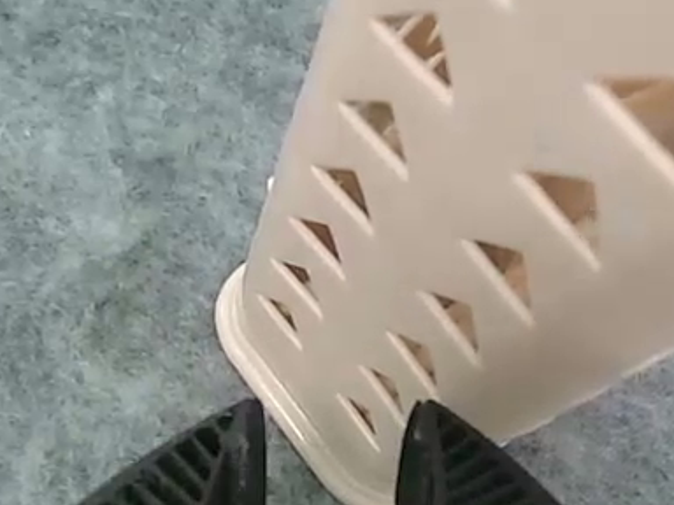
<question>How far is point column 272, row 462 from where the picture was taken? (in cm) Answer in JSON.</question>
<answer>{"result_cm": 16.5}</answer>
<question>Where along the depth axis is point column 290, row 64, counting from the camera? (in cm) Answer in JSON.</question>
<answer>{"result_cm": 22.0}</answer>
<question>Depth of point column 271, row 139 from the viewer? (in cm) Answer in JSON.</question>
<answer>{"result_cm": 20.5}</answer>
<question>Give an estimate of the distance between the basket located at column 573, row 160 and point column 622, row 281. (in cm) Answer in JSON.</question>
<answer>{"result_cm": 1.5}</answer>
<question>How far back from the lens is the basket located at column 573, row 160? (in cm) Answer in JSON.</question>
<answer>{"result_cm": 8.8}</answer>
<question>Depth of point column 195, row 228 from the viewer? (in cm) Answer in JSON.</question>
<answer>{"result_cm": 18.5}</answer>
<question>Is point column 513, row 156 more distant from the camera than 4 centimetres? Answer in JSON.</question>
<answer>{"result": true}</answer>
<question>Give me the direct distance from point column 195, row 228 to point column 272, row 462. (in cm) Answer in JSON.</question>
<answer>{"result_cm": 5.7}</answer>
